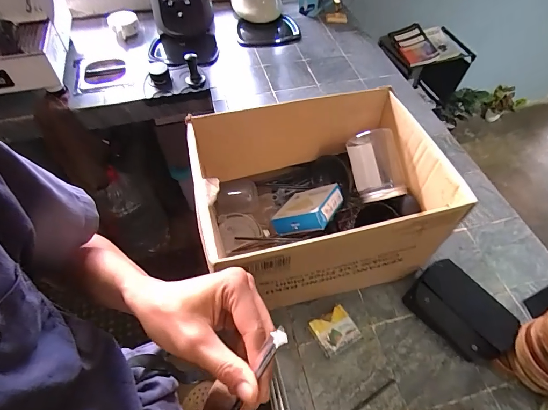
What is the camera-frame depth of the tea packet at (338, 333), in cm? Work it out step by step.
Edges: (334, 305), (356, 341)
Real span across the line of sight ≈ 7.5 cm
Apparent span = √((356 - 334)² + (341 - 305)²) = 42 px
Focal length ≈ 330 px
Depth = focal length × real span / apparent span = 330 × 7.5 / 42 = 58.9 cm
